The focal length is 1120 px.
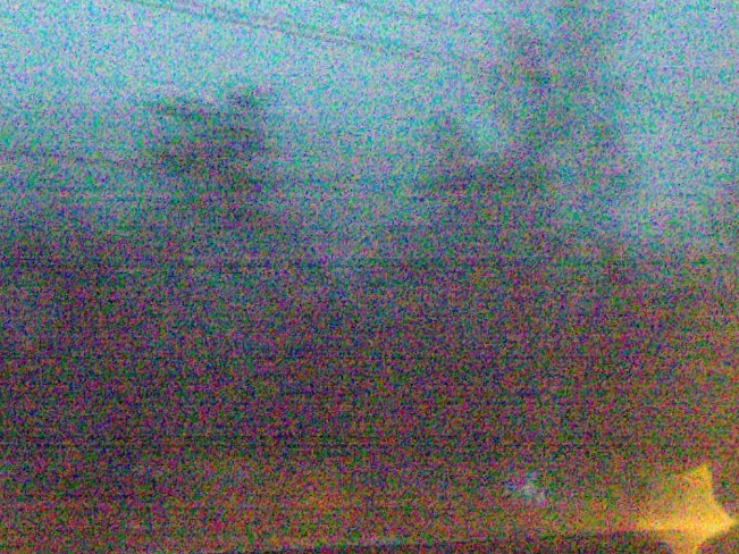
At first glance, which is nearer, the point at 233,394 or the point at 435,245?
the point at 233,394

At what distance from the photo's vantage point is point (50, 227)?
110 ft

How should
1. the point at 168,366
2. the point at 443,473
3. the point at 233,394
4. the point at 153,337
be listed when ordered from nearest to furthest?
1. the point at 168,366
2. the point at 233,394
3. the point at 153,337
4. the point at 443,473

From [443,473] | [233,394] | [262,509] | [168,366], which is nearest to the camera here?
[262,509]

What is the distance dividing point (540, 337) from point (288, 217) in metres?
11.2

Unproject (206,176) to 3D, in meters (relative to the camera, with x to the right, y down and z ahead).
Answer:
(-4.73, -2.77, 32.20)

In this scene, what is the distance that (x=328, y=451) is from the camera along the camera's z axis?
2660 cm

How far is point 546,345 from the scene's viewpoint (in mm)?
37090

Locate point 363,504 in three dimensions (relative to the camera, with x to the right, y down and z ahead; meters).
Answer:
(-0.14, 5.39, 27.46)

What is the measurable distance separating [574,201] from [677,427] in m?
9.59

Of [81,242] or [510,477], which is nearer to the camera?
[81,242]

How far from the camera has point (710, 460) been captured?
30.1m

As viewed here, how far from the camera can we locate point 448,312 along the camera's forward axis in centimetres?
4752

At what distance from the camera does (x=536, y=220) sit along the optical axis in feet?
123

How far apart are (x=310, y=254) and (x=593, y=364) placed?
1090cm

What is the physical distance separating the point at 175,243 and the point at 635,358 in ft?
52.2

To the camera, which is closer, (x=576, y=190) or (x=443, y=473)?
(x=576, y=190)

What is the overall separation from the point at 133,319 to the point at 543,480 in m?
14.0

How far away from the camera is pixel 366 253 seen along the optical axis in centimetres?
5251

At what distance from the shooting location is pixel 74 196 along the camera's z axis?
112ft

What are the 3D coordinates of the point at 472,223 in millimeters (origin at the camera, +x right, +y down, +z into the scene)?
(3912, -1937, 45365)

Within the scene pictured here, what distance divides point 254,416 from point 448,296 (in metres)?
19.3

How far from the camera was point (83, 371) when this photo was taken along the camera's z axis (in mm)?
33500
